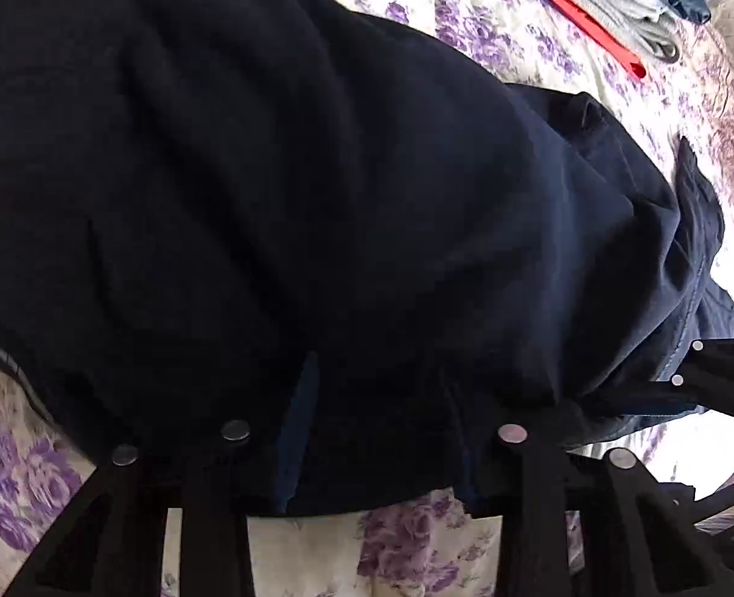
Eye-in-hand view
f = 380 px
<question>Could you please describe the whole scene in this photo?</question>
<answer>A large piece of dark navy fabric, which looks like a garment, is spread over a white cloth with a purple floral pattern. Black gripper fingers with round metallic fasteners reach in from the bottom and right edges. Some folded items, including red and grey ones, are partly visible at the top right.</answer>
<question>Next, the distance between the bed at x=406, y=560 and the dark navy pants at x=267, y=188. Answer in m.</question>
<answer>0.153 m</answer>
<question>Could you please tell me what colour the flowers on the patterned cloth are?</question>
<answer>The flowers on the cloth are purple.</answer>
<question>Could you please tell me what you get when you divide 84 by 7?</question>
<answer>Dividing 84 by 7 gives 12.</answer>
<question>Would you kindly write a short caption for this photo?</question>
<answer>Robot grippers at work over a dark garment on a floral cloth.</answer>
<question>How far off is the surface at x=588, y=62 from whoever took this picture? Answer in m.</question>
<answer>0.247 m</answer>
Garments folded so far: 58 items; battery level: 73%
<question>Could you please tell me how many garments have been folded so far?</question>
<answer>So far, 58 garments have been folded.</answer>
